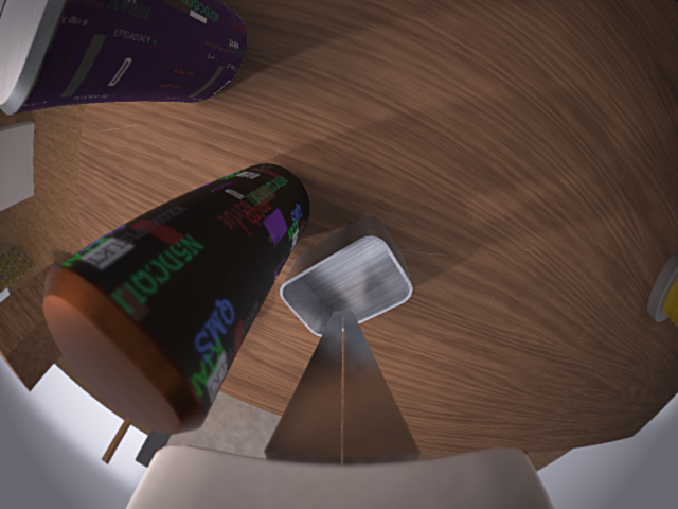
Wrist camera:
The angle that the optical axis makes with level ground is 63 deg.
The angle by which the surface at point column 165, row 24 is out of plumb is 0 deg.
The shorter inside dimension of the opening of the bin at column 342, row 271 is 4.1 cm.
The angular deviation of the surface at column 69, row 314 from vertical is 90 deg.
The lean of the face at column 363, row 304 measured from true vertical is 0 deg.
